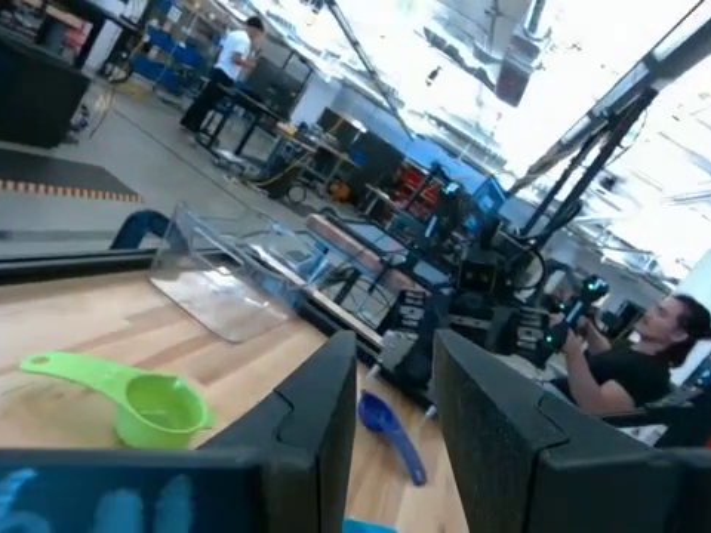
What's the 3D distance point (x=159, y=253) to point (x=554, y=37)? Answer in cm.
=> 384.0
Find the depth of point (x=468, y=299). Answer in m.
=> 0.588
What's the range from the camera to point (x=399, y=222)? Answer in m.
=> 2.593
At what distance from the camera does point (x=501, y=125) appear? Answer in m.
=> 4.509
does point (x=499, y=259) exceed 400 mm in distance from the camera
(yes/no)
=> yes
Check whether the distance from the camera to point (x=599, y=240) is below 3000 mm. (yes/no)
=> no
